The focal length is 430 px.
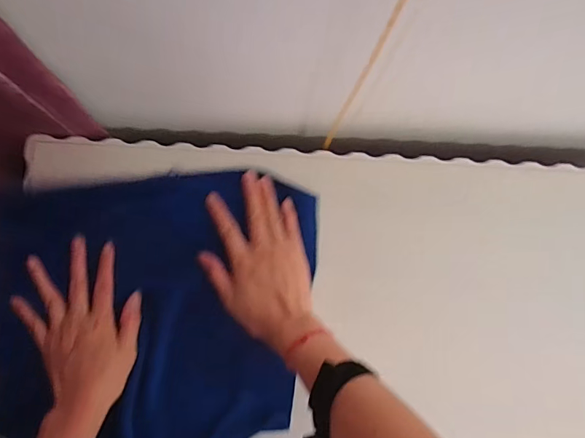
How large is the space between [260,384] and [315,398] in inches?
4.36

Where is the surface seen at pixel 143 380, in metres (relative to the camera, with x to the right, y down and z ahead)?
(-0.155, 0.168, 0.430)

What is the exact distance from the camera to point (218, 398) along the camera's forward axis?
0.44 m

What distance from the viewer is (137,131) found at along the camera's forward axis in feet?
1.58

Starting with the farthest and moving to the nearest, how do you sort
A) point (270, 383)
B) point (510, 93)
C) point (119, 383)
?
point (510, 93) → point (270, 383) → point (119, 383)

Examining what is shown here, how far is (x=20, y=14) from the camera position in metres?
0.37

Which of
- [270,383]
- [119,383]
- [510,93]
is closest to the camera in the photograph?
[119,383]

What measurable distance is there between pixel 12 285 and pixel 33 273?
27mm

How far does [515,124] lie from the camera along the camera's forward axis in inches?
32.58

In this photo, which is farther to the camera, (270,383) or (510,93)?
(510,93)

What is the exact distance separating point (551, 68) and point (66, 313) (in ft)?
2.80

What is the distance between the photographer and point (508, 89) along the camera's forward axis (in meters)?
0.84

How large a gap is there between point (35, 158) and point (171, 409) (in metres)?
0.31

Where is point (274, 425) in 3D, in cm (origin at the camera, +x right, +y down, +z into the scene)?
(-2.0, 21.8, 44.2)

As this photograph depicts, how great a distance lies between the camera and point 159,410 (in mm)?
428

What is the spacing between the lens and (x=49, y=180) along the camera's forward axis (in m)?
0.46

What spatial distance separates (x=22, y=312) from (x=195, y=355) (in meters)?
0.18

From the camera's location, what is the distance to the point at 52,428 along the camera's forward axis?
36.2 centimetres

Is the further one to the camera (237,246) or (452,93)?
(452,93)

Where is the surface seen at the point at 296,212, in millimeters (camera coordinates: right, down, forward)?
(3, -6, 484)

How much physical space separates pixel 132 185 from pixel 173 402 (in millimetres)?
237

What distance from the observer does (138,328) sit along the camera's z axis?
43.6cm

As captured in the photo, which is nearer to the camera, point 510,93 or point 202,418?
point 202,418
